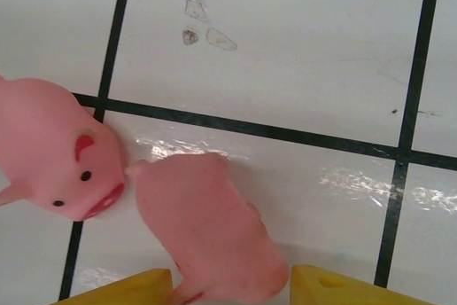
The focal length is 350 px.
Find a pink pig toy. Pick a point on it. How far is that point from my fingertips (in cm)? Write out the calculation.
Where the fingertips would meet: at (230, 286), depth ≈ 9.3 cm
Pink pig toy: at (58, 157), depth ≈ 9.5 cm
Ahead = object depth − fingertip depth = 9.5 − 9.3 = 0.2 cm
Right of the fingertips ≈ -4.7 cm
Down from the fingertips ≈ -3.4 cm
Straight-line distance = √(ahead² + right² + down²) = √(0.2² + (-4.7)² + (-3.4)²) = 5.8 cm
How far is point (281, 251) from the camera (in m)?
0.110
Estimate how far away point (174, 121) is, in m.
0.117
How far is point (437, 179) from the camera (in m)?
0.105
